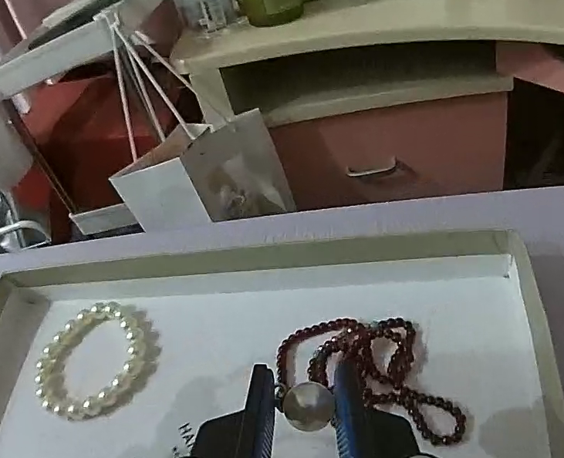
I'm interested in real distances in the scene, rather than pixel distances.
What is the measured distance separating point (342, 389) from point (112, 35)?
48.5 centimetres

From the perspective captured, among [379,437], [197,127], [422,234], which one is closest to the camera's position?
[379,437]

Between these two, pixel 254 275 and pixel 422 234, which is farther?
pixel 254 275

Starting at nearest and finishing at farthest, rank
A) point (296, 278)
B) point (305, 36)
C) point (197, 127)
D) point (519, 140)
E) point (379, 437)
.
1. point (379, 437)
2. point (296, 278)
3. point (305, 36)
4. point (197, 127)
5. point (519, 140)

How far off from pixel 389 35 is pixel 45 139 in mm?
460

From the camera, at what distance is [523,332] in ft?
0.579

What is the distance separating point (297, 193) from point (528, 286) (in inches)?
19.14

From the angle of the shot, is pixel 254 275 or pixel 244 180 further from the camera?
pixel 244 180

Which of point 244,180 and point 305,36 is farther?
point 244,180

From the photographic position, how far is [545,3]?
46.2 centimetres

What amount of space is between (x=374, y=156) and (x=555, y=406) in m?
0.506

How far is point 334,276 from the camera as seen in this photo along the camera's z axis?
0.223m

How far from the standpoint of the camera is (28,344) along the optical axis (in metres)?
0.255

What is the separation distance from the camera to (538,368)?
157mm

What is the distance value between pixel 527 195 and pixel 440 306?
0.093m

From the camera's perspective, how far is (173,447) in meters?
0.188

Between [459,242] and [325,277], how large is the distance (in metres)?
0.065

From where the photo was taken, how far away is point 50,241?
712mm

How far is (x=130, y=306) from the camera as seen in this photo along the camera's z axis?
0.250m

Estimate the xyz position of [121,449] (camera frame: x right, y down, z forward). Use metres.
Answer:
(-0.075, 0.099, 0.192)

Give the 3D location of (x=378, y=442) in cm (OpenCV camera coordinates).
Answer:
(1.9, 4.2, 8.6)

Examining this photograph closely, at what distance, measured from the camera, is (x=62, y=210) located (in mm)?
671

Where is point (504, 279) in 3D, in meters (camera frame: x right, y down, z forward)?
(0.101, 0.022, 0.199)
